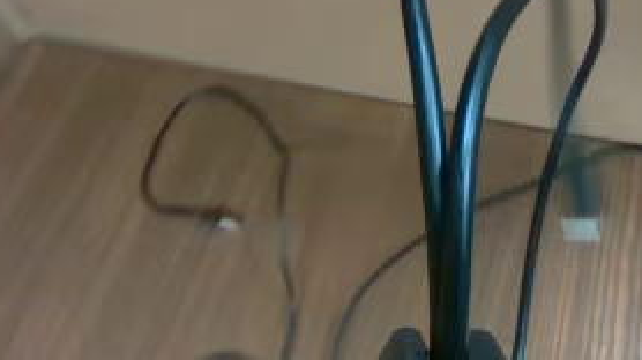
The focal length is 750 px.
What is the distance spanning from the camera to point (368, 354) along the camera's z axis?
0.56 m

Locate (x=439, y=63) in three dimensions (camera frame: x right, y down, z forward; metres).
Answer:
(0.090, -0.088, 0.555)

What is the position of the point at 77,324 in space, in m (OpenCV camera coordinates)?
(-0.181, 0.108, 0.626)

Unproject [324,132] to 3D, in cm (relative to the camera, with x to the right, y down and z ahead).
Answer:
(0.5, -4.1, 64.4)

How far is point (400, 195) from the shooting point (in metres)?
0.60

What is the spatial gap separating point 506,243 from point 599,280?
0.07 metres

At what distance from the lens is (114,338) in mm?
614

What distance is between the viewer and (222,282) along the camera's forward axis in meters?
0.61

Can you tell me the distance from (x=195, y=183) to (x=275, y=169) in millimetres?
69

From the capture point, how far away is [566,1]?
44.3 centimetres

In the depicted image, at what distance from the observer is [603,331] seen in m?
0.52

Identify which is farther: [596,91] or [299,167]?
[299,167]

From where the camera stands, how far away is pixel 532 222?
56.7 cm

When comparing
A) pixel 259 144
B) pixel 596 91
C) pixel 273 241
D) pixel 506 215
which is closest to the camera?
pixel 596 91

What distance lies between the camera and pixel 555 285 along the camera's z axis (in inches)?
21.39

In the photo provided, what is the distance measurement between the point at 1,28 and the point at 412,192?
426mm

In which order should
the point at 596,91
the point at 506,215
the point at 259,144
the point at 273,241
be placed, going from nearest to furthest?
1. the point at 596,91
2. the point at 506,215
3. the point at 273,241
4. the point at 259,144

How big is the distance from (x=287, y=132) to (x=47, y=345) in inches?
9.51

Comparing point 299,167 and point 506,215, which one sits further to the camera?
point 299,167

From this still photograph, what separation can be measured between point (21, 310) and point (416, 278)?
12.22 inches

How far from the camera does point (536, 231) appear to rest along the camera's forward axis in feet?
1.85

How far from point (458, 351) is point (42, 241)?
2.045 ft

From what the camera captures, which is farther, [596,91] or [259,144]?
[259,144]
